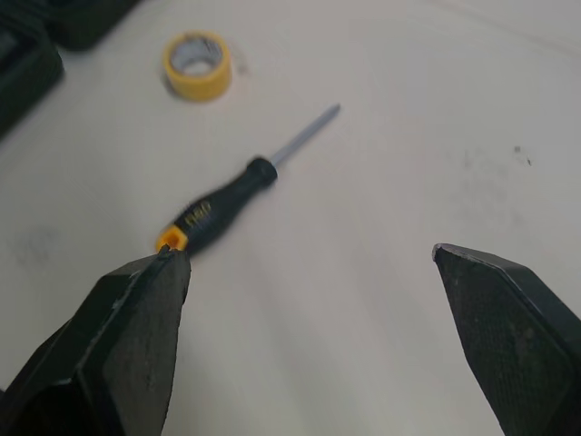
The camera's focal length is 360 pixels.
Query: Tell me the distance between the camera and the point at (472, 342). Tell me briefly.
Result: About 3.2 inches from the camera.
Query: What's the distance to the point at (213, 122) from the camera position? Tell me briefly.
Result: Somewhere near 9.1 inches.
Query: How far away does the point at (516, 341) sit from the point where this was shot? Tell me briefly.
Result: 2.6 inches.
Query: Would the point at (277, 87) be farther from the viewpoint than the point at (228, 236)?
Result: yes
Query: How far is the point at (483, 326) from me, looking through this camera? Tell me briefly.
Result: Depth: 3.1 inches.
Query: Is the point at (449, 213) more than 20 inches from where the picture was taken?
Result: no
